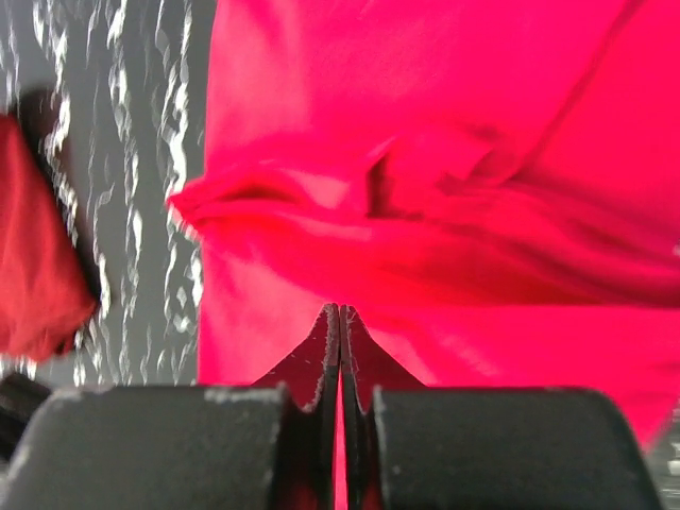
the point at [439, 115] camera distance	15.7cm
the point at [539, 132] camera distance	13.9cm
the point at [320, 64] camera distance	18.1cm
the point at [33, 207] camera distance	36.6cm
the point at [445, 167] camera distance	15.2cm
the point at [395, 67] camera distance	16.4cm
